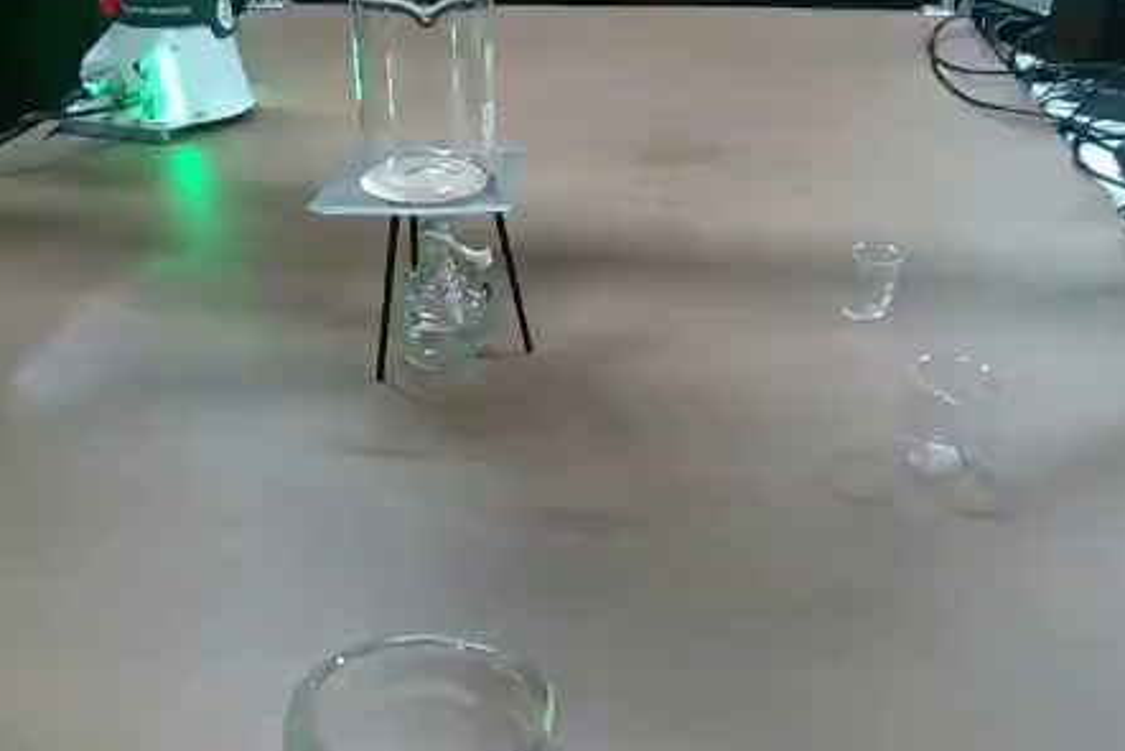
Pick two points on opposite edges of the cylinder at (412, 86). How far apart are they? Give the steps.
True size ≈ 8.7 cm
Edge pixels: (355, 86), (495, 86)
Size in the image = 495 − 355 = 140 px
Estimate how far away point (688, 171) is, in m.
1.01
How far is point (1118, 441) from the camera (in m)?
0.61
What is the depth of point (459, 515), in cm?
57.1
